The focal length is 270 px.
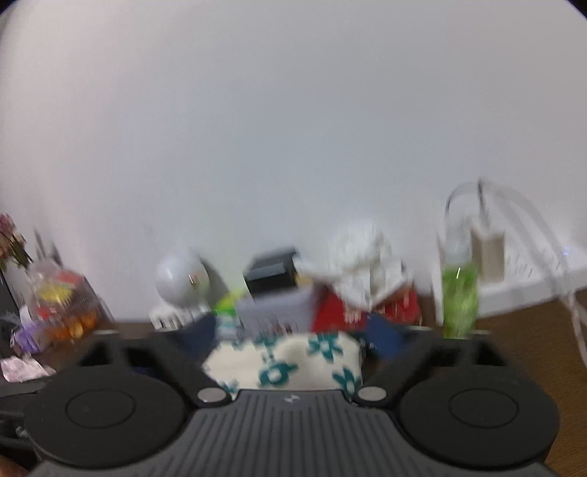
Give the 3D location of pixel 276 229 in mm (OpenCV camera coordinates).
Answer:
(-24, -24, 335)

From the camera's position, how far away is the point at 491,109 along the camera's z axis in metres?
0.190

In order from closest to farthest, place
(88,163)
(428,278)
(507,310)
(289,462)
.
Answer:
(289,462) < (507,310) < (428,278) < (88,163)

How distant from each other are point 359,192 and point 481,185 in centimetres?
13.2

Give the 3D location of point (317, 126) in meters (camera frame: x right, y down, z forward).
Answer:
(0.023, -0.129, 0.267)

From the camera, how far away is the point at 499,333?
193mm

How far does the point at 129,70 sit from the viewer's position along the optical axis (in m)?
0.311

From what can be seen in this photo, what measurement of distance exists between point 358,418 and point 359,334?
0.192m

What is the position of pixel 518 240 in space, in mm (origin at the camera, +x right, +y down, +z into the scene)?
(240, -10, 223)

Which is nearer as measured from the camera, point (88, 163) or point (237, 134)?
point (237, 134)

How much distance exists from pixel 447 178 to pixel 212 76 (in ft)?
0.970

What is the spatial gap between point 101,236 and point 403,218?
22.70 inches

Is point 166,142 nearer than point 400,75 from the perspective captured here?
No

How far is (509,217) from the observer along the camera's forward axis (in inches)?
8.62

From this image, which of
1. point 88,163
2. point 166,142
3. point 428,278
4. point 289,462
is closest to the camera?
point 289,462

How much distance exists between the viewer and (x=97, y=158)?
40.6 cm

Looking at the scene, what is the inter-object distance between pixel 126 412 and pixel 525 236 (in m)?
0.336

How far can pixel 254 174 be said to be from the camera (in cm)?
31.6

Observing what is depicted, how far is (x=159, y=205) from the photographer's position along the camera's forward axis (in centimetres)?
39.0

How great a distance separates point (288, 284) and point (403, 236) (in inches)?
5.35

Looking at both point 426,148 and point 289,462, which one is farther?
point 426,148

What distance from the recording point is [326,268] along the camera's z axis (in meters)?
0.265

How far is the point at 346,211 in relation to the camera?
0.966ft
